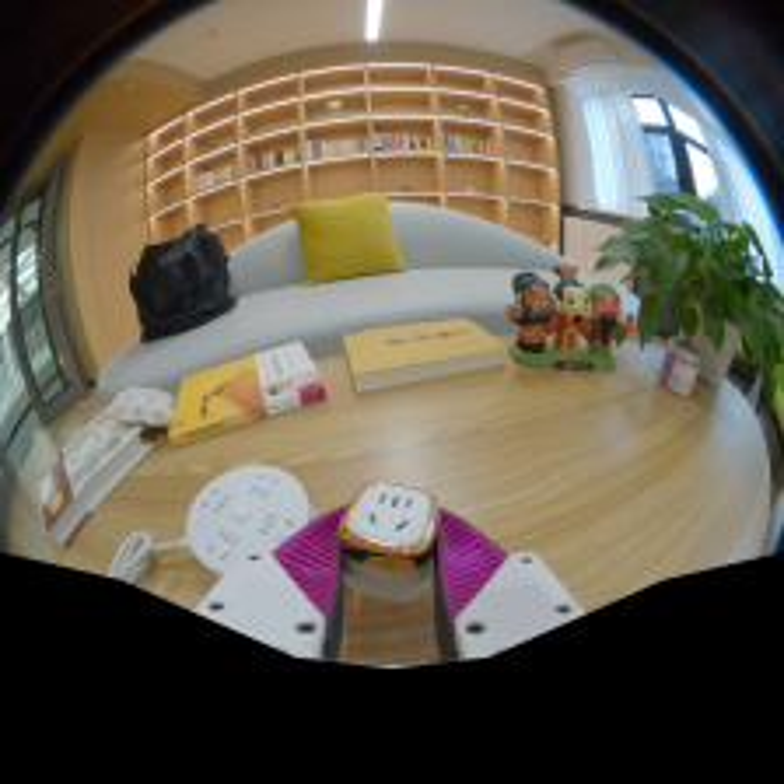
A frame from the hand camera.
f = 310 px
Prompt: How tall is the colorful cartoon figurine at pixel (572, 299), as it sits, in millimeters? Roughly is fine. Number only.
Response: 127

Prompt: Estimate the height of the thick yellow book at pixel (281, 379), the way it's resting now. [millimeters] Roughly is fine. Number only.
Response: 20

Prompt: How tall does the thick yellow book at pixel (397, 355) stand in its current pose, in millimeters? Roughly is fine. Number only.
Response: 27

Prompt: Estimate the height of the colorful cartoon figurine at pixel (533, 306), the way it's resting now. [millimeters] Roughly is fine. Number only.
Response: 113

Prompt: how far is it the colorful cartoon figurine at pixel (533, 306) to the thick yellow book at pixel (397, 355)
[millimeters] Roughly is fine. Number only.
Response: 187

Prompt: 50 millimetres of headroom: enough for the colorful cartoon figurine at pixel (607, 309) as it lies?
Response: No.

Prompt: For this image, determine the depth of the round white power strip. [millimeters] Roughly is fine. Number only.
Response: 185

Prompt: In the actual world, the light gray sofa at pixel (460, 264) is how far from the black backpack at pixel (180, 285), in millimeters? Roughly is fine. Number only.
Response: 1095

